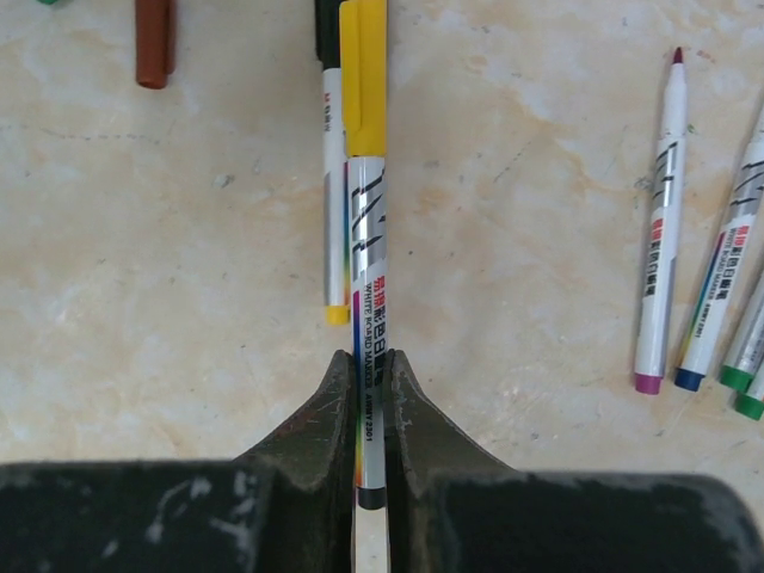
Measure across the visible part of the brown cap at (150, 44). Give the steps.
Physical size ≈ 1.4 cm
Endpoints: (136, 44), (174, 44)
Size in the image = 174 − 136 = 38 px
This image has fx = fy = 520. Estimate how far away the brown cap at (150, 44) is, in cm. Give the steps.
Depth = focal length × physical size ÷ size in the image = 520 × 1.4 ÷ 38 = 19.2 cm
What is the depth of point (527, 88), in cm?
20.6
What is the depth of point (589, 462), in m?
0.21
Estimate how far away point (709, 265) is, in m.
0.20
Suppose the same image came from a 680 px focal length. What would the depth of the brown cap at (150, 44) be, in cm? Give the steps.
Depth = focal length × physical size ÷ size in the image = 680 × 1.4 ÷ 38 = 25.1 cm
